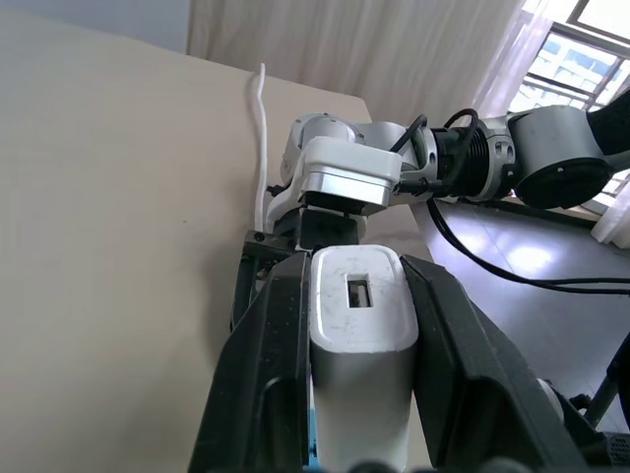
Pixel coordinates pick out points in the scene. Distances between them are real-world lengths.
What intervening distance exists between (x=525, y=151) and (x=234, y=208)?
0.771 feet

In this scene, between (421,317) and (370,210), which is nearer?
(421,317)

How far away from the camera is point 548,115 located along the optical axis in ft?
0.96

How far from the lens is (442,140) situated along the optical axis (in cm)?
30.4

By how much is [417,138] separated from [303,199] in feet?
0.47

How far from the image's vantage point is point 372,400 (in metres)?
0.08

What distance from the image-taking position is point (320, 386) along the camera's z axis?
0.08m

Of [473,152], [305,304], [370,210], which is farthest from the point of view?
[473,152]

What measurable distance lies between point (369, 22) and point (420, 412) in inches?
61.29

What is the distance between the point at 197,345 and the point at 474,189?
237 mm

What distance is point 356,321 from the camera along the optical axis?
78mm

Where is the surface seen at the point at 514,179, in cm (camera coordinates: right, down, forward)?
(15.4, -4.5, 29.9)

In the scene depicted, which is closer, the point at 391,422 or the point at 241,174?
the point at 391,422

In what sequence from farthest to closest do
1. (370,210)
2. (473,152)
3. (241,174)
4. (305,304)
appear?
(241,174) → (473,152) → (370,210) → (305,304)

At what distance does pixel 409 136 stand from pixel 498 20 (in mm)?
1502

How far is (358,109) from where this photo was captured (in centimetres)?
58.3

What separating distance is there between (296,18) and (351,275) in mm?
1473

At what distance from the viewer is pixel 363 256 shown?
9.5 centimetres

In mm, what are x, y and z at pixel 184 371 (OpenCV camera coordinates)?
(-71, 73, 213)

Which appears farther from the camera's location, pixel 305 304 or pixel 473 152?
pixel 473 152

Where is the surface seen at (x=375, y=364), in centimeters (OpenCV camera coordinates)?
(1.2, 2.4, 7.4)

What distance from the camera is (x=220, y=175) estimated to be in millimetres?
364

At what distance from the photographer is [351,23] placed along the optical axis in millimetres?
1381
